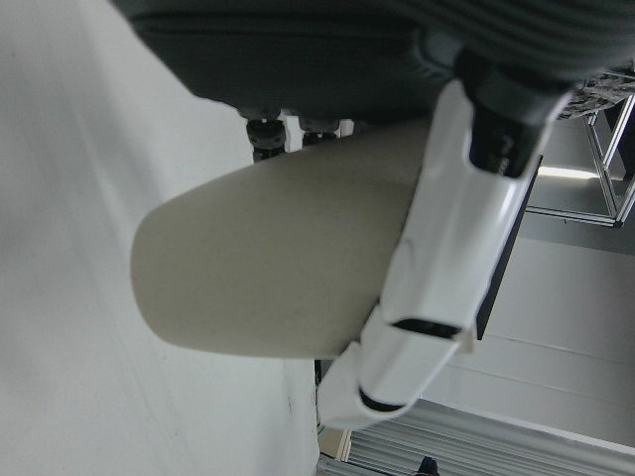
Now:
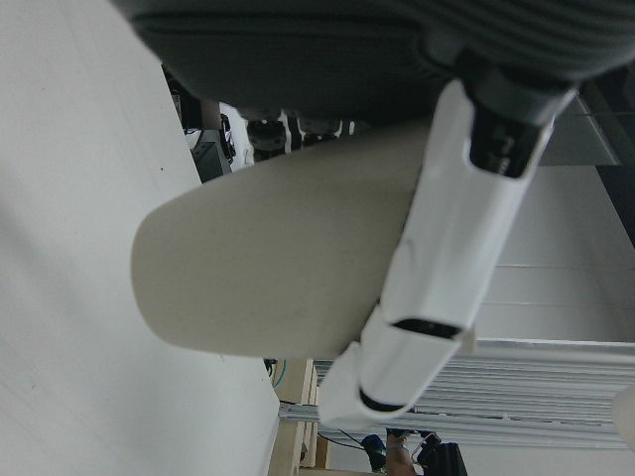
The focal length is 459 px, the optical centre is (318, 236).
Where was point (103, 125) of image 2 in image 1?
hidden
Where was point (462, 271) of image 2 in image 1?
moved
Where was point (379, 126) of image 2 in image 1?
on the gripper
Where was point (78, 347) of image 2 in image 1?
[218, 388]
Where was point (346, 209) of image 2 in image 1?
moved
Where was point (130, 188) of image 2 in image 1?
hidden
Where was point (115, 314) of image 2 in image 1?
[244, 360]
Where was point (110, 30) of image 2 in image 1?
hidden
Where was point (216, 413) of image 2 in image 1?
[277, 458]
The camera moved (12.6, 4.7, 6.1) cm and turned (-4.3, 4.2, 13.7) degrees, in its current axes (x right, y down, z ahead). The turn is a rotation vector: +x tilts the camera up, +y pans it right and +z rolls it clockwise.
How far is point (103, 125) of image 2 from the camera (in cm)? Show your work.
Same point in image 1: hidden, so can't triangulate
Depth ~ 50.2 cm
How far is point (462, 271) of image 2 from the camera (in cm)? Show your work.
Same point in image 1: it moved, so can't triangulate
Depth ~ 8.6 cm
